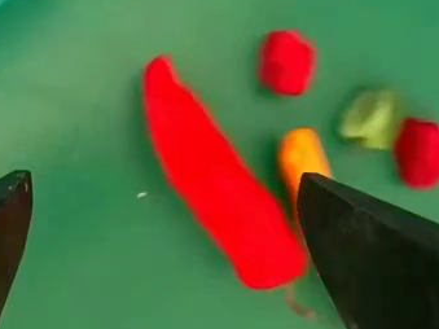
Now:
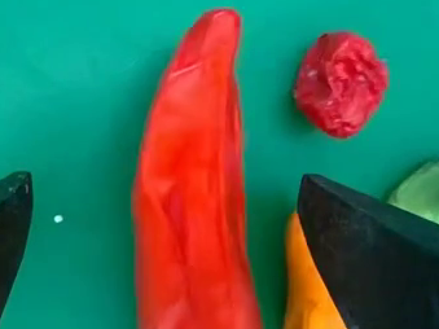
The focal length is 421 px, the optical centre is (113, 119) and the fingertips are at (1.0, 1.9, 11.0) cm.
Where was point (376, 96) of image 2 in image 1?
[313, 65]
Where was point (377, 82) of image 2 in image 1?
[311, 58]
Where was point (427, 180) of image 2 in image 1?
[359, 104]
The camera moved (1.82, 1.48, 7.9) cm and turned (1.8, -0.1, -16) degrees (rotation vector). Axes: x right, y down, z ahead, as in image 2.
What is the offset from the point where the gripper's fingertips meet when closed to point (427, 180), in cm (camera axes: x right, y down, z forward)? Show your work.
Match in image 1: (359, 104)
Lens distortion: small
With the camera's turn undone = (359, 104) rotated by (-1.8, 0.1, 16) degrees = (353, 186)
Shift in x = 353 − 427 = -74 px
Pixels from centre = 353 − 113 = 240 px
Depth = (focal length × move right − pixels from centre × move ahead) / shift = (421 × 1.82 − 240 × 7.9) / (-74) = (766.22 − 1896) / (-74) = -1129.78 / (-74) = 15.3 cm
Right of the camera ≈ 11.6 cm
Down from the camera ≈ 2.2 cm
From the fingertips = (right, down, depth) − fingertips = (11.6, 2.2, 15.3) − (1.0, 1.9, 11.0) = (10.6, 0.3, 4.3) cm
Between the fingers? no
